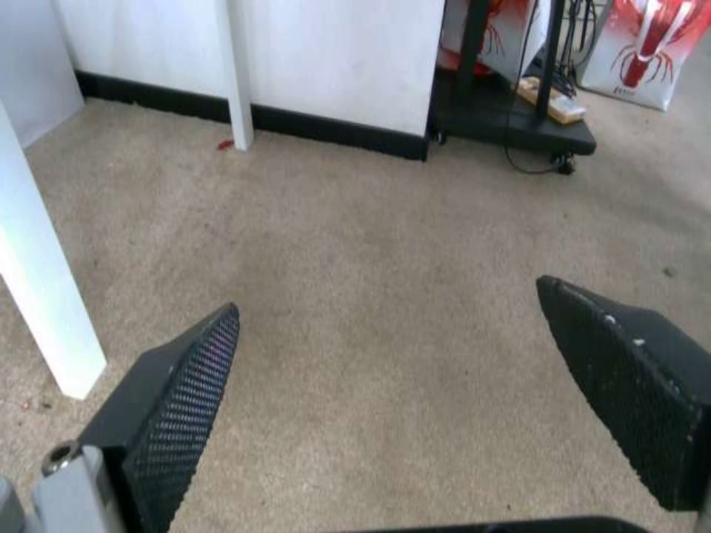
depth to point <85, 323>: 46.9 cm
point <140, 139>–point <85, 323> distance: 48.8 cm
depth of point <140, 139>: 83.5 cm
viewer distance to point <632, 449>: 8.5 cm
